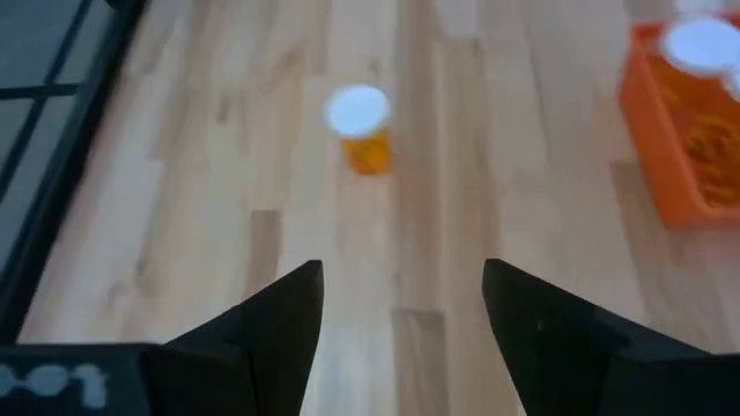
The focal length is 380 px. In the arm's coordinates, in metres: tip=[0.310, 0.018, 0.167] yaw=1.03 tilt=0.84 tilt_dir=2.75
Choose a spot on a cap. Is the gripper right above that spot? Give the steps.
Cap: at (359, 111)
Spot straight below the gripper: (427, 351)
Error right in the picture ≈ -0.036 m
Error up in the picture ≈ 0.153 m
Picture right, in the arm's axes = (cos(yaw), sin(yaw)) = (cos(1.03), sin(1.03)) = (0.515, 0.857)
Picture up, in the arm's axes = (-sin(yaw), cos(yaw)) = (-0.857, 0.515)
Move = error right × picture right + error up × picture up = -0.036 × (0.515, 0.857) + 0.153 × (-0.857, 0.515) = (-0.150, 0.048) m
Goal = tip + move = (0.310, 0.018) + (-0.150, 0.048) = (0.160, 0.066) m
Length of the move = √((-0.150)² + 0.048²) = 0.157 m
Lined up (within 0.02 m)? 0.157 ≥ 0.02, so no
